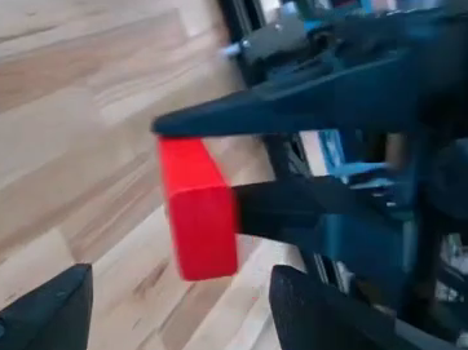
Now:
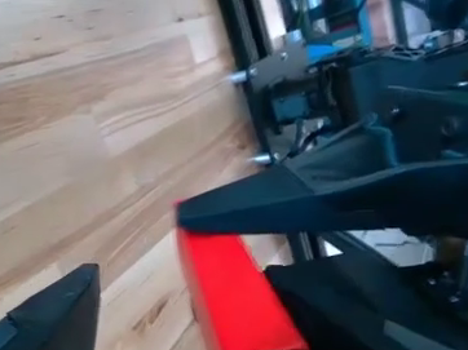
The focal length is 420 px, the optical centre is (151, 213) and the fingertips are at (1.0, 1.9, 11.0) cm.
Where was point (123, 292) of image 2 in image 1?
[122, 257]
